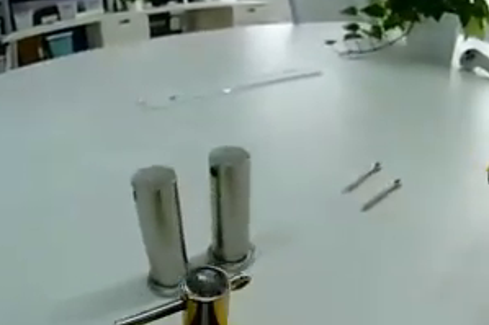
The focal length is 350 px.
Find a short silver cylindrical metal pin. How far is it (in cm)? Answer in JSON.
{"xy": [154, 186], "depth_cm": 14.2}
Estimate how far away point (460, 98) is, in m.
0.429
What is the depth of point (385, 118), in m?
0.357
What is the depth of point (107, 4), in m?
4.493
